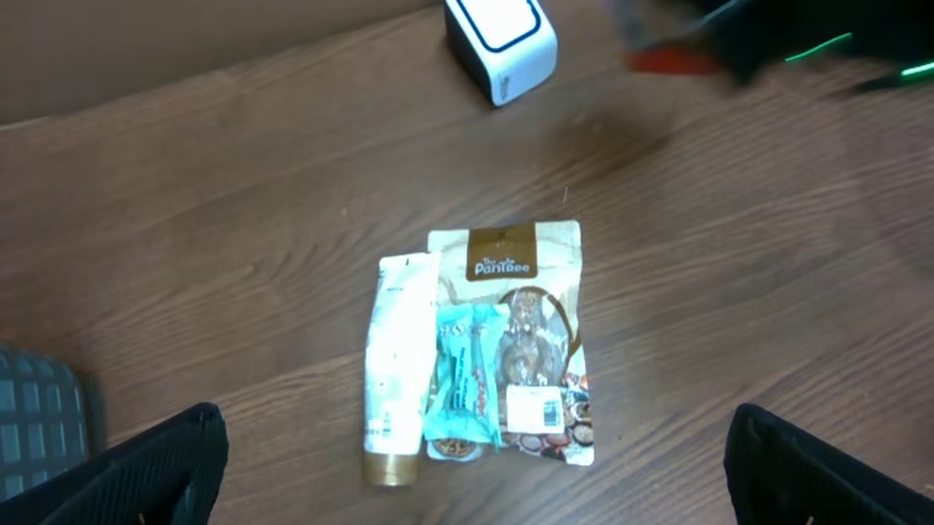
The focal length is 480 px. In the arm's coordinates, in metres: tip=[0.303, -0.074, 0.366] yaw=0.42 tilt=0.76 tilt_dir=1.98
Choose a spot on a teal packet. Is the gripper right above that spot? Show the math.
Teal packet: at (461, 417)
Where the gripper would land: (461, 417)
Error right in the picture ≈ 0.001 m
Error up in the picture ≈ 0.000 m
Picture right, in the arm's axes = (cos(yaw), sin(yaw)) = (cos(0.42), sin(0.42)) = (0.913, 0.408)
Picture up, in the arm's axes = (-sin(yaw), cos(yaw)) = (-0.408, 0.913)
Move = error right · picture right + error up · picture up = 0.001 · (0.913, 0.408) + 0.000 · (-0.408, 0.913) = (0.001, 0.000) m
Target = tip + move = (0.303, -0.074) + (0.001, 0.000) = (0.304, -0.074) m
Distance to move = √(0.001² + 0.000²) = 0.001 m
Lined up (within 0.02 m)? 0.001 < 0.02, so yes
